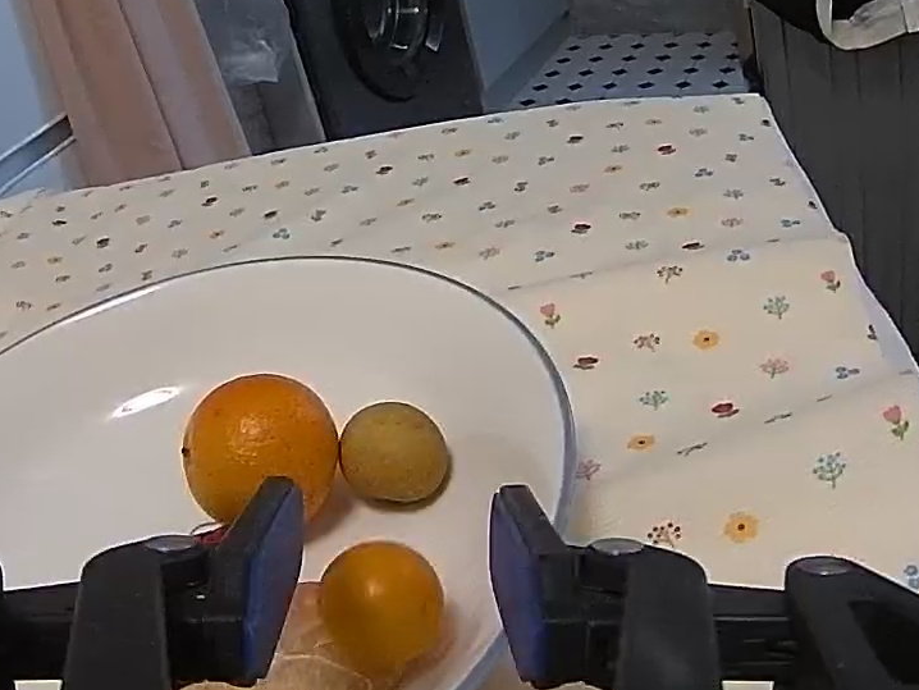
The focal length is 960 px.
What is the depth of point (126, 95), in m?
1.279
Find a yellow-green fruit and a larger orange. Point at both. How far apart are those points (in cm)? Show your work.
Yellow-green fruit: pixel (397, 460), depth ≈ 23.1 cm
Larger orange: pixel (254, 425), depth ≈ 22.8 cm
Difference in the image plane ≈ 3.6 cm
Depth difference = 23.1 - 22.8 = 0.3 cm
Straight-line distance = √(difference in the image plane² + depth difference²) = √(3.6² + 0.3²) = 3.6 cm
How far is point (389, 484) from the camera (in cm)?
23.2
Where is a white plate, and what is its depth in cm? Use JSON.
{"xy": [47, 460], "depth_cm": 28.2}
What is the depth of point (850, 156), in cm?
105.2
